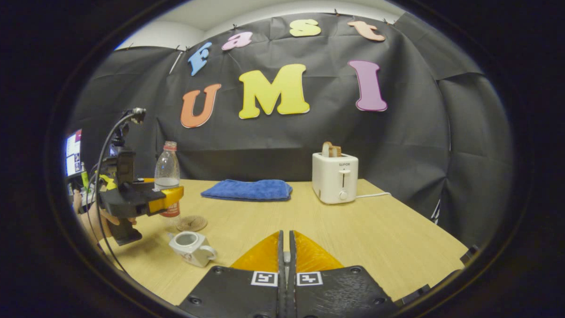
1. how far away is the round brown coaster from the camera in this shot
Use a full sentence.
Along the camera's viewing axis, the round brown coaster is 34.4 cm out.
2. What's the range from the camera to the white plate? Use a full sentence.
There isn't a white plate in this view.
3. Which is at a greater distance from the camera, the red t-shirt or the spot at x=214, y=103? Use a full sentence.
I don't see the red t-shirt anywhere in the frame.
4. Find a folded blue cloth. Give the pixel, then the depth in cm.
x=249, y=189, 60.1 cm
